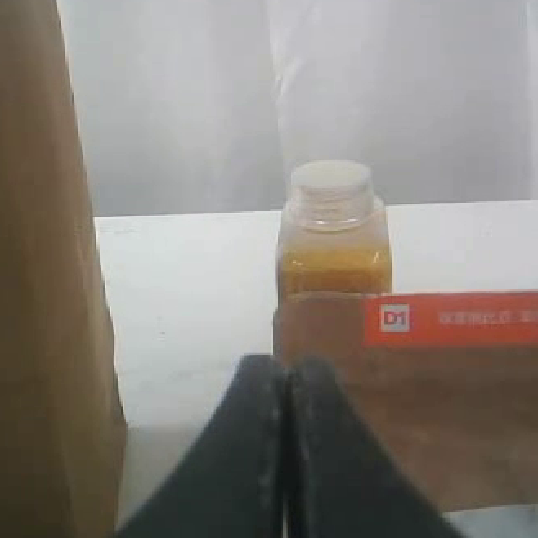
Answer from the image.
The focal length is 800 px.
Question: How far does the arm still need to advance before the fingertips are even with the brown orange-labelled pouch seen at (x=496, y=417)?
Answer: about 3.6in

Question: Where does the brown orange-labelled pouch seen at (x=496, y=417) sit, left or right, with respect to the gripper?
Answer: right

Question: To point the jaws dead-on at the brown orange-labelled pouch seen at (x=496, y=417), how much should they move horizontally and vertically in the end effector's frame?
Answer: right by 2.5in, down by 2.6in

